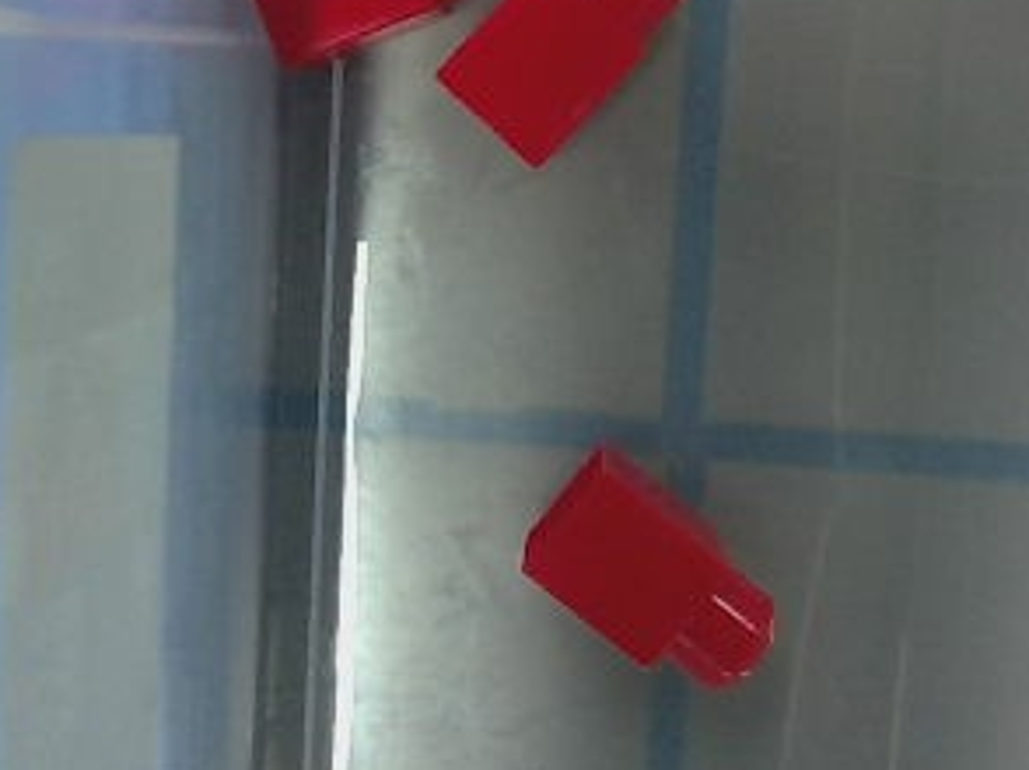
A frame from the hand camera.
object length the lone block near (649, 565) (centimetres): 6
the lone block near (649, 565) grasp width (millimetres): 34
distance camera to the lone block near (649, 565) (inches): 15
